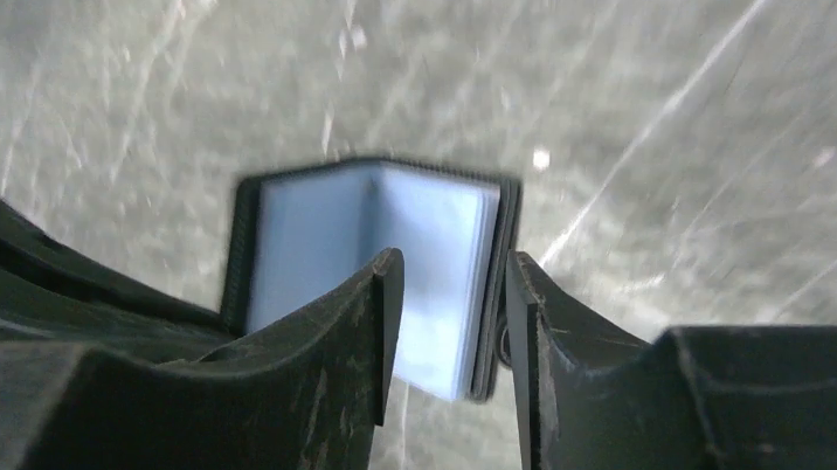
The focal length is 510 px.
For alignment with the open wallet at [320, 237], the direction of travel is left.
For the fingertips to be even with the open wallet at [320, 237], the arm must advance 42 millimeters.
